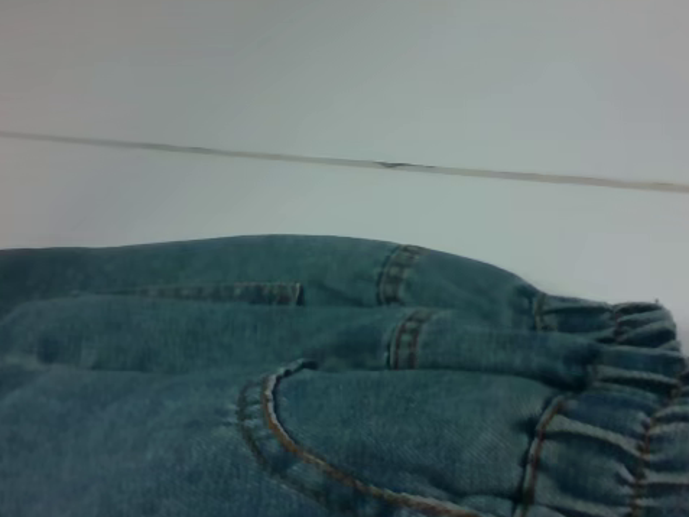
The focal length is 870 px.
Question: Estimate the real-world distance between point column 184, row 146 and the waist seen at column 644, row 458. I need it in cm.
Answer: 32.7 cm

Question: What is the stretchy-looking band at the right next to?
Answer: It is next to the curved pocket with the brownish stitching.

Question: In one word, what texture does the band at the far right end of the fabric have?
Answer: Gathered

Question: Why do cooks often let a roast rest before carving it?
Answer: Resting lets the juices settle back into the meat, so less runs out when it is cut.

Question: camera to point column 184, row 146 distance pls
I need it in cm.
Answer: 46.9 cm

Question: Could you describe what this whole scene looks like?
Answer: A blue denim garment with a gathered, elastic-looking edge lies folded or bunched up across the lower part of the view. Behind it is a plain pale surface crossed by a thin, slightly slanted line. The picture is a little dim and soft.

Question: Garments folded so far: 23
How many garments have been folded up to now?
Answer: So far, 23 garments have been folded.

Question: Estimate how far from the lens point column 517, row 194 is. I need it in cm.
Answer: 37.2 cm

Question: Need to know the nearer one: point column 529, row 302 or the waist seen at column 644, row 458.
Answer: The waist seen at column 644, row 458

